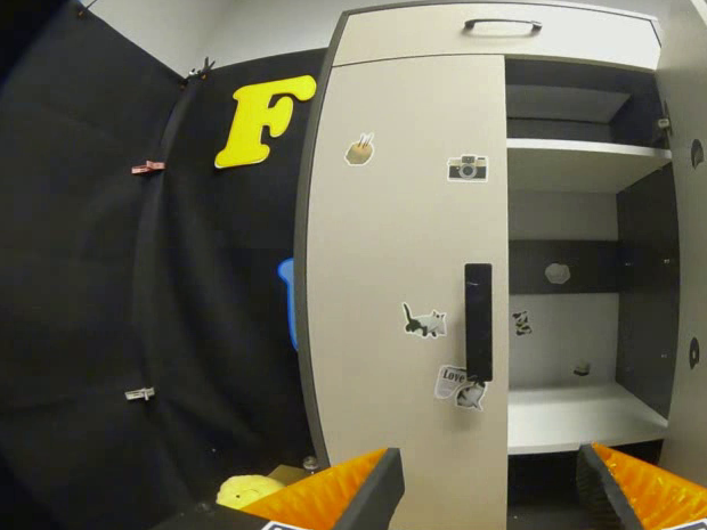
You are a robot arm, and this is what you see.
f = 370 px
**Give a pixel on the black vertical handle, and its distance along the optical axis in m.**
column 478, row 321, 0.367 m

**Tell me the distance from the viewpoint to the shoe cabinet at column 498, row 37. Reply in plain English.**
Depth: 0.411 m.

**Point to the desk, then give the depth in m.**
No desk in view, so I can't say.

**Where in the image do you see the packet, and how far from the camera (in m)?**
No packet in view, so I can't say.

